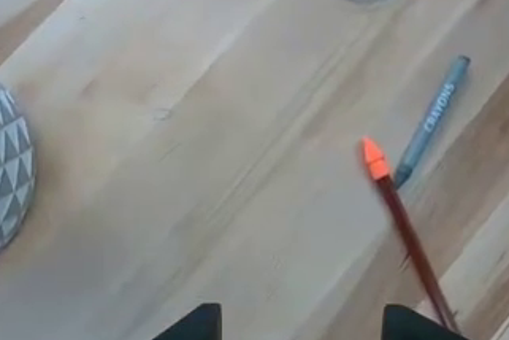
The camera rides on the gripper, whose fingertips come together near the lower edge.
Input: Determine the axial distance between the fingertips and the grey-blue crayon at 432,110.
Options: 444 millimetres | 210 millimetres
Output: 210 millimetres
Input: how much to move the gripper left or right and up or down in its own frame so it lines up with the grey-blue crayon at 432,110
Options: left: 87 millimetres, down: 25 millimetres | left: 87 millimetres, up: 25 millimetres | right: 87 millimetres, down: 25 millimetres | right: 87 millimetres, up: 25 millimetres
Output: right: 87 millimetres, up: 25 millimetres
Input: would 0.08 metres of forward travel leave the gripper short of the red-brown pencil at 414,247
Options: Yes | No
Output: Yes
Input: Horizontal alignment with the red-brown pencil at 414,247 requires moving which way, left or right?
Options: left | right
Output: right
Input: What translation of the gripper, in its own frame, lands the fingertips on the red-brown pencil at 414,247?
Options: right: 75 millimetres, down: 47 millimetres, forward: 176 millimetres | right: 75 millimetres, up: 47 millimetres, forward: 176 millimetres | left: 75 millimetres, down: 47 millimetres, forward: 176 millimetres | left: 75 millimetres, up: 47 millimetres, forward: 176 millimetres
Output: right: 75 millimetres, down: 47 millimetres, forward: 176 millimetres
